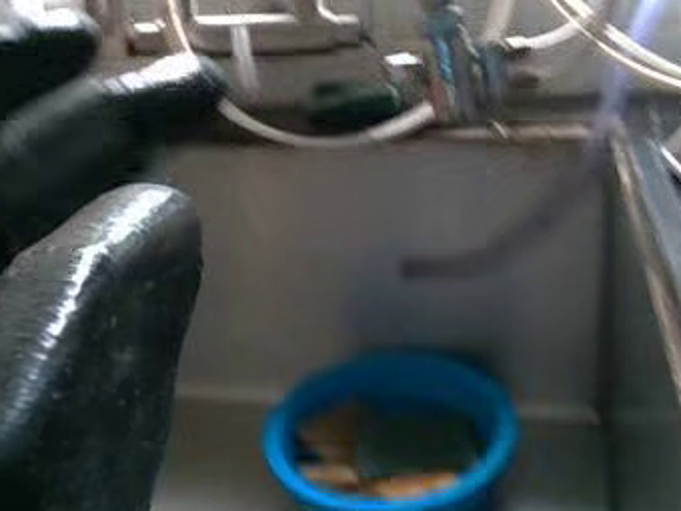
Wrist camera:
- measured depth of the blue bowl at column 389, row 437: 548 mm
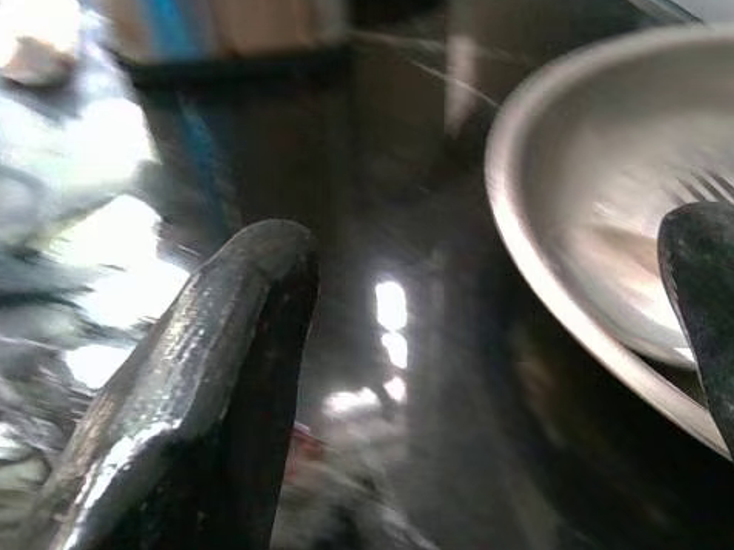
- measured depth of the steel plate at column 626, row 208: 183 mm
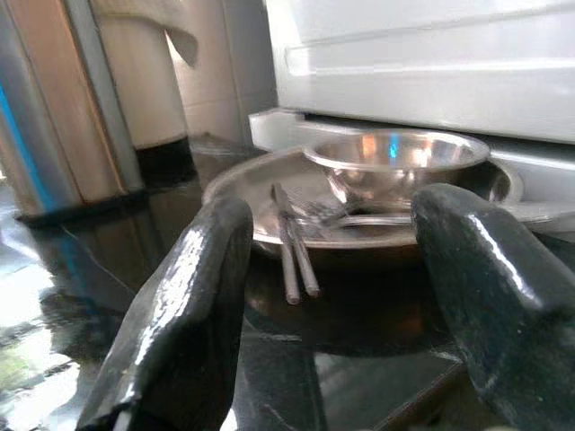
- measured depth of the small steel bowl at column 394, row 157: 279 mm
